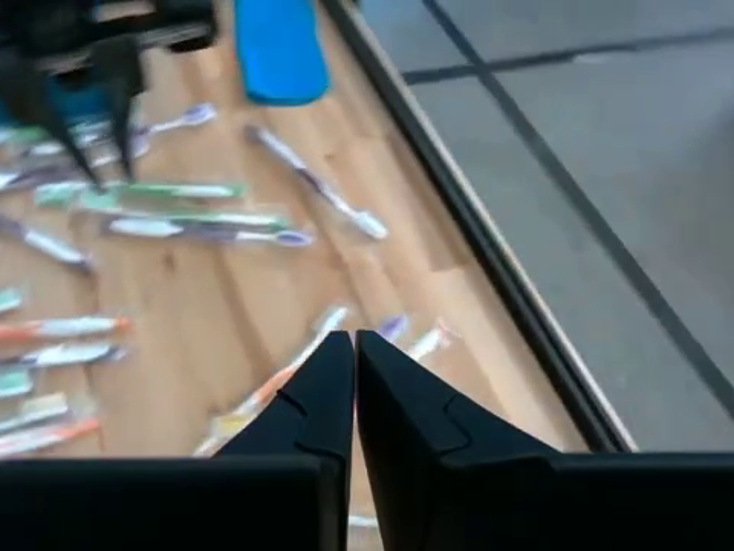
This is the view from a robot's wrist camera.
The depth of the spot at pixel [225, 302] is 415 millimetres.
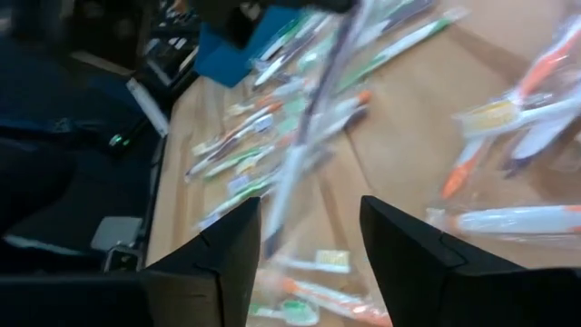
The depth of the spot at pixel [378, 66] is 294 millimetres.
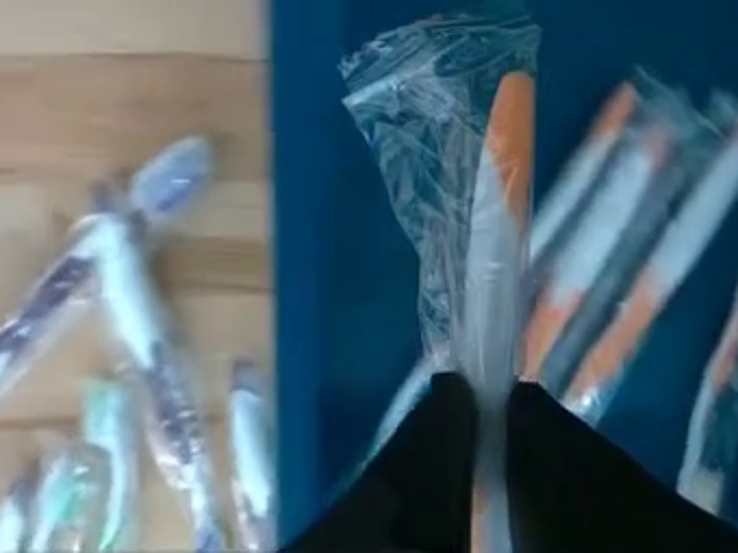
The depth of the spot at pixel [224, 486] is 298 millimetres.
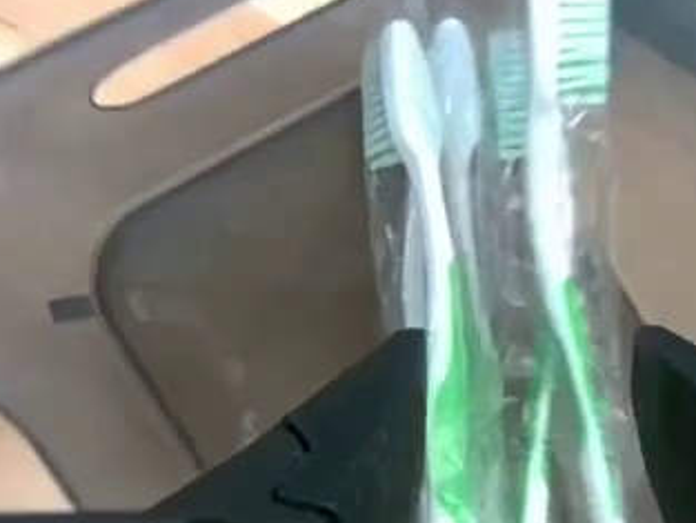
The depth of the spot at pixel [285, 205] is 194 millimetres.
